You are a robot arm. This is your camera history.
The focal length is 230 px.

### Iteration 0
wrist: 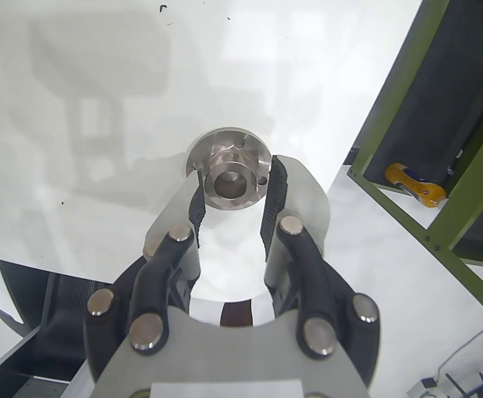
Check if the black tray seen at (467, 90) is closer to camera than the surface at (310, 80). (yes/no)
No.
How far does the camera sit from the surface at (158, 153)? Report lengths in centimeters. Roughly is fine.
Looks like 14 cm.
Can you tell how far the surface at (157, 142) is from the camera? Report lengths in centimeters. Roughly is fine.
Looks like 14 cm.

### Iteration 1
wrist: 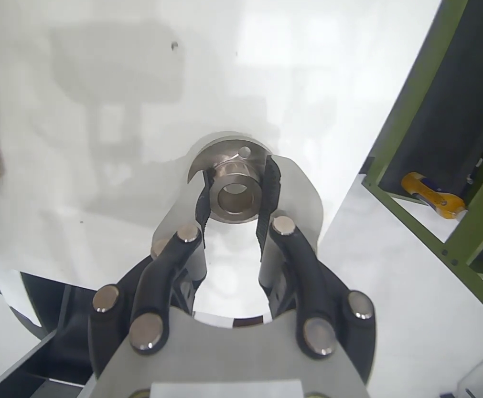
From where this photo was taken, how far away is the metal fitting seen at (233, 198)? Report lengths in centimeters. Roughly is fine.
Depth: 14 cm.
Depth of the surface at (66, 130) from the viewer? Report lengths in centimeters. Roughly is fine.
It's roughly 14 cm from the lens.
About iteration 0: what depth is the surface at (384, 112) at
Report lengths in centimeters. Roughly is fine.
I'd estimate 61 cm.
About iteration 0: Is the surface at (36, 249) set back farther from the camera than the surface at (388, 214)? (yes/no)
No.
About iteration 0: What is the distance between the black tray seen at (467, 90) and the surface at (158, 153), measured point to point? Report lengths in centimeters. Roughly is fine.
Roughly 85 cm.
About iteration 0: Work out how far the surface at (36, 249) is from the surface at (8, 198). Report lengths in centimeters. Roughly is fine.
My estimate is 5 cm.
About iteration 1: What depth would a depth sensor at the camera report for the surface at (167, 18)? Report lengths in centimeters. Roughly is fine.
Looks like 11 cm.
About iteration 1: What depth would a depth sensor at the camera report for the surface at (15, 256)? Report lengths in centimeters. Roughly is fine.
19 cm.
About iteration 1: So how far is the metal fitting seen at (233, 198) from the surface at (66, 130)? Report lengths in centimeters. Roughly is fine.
Roughly 11 cm in a straight line.
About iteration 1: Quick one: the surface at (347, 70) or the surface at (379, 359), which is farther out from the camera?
The surface at (379, 359), by depth.
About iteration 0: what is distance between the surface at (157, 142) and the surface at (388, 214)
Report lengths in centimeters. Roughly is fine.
roughly 107 cm
